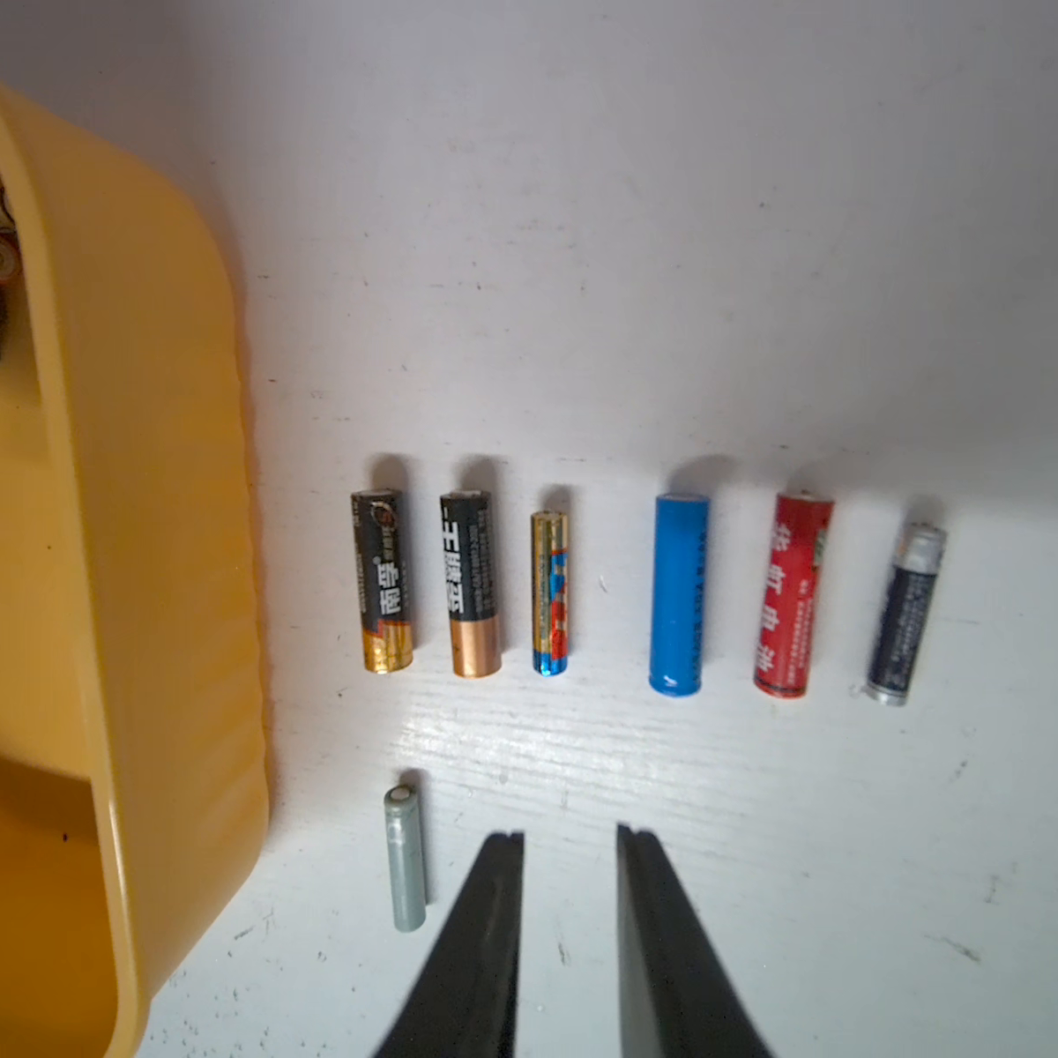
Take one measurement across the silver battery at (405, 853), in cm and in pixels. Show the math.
Actual span ≈ 4.5 cm
Endpoints: (401, 784), (411, 931)
Span in the image = √((411 − 401)² + (931 − 784)²) = 147 px
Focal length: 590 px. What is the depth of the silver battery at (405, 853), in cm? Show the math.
Depth = focal length × actual span / span in the image = 590 × 4.5 / 147 = 18.1 cm
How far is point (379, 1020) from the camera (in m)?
0.21
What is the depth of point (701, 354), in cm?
15.0
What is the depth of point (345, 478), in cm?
17.6
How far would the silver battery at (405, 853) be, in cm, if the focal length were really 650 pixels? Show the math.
Depth = focal length × actual span / span in the image = 650 × 4.5 / 147 = 19.9 cm
